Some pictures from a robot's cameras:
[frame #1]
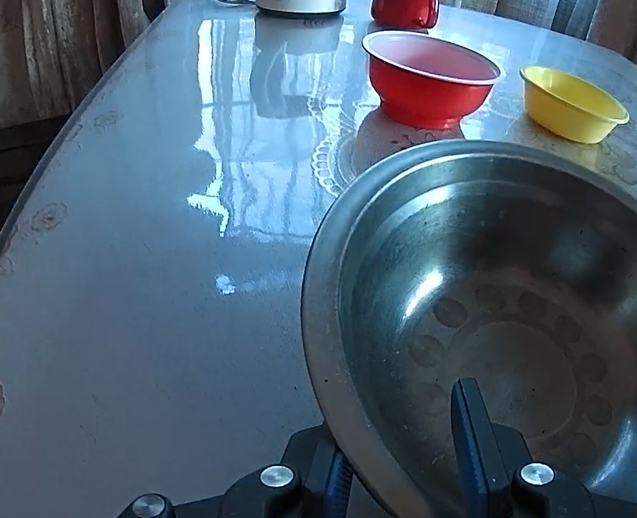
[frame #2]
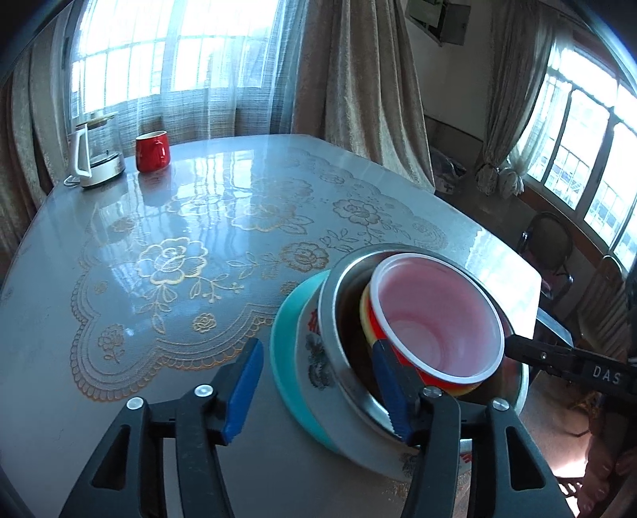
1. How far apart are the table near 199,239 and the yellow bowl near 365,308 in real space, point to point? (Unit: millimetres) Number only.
230
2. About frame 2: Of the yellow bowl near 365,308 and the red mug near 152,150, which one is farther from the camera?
red mug
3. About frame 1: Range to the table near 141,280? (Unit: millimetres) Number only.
195
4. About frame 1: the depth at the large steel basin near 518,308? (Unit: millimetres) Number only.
168
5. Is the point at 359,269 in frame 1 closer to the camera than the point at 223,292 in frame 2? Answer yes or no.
Yes
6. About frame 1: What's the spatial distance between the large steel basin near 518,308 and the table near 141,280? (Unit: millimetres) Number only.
174
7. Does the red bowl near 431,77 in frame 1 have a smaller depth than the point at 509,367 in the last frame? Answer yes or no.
No
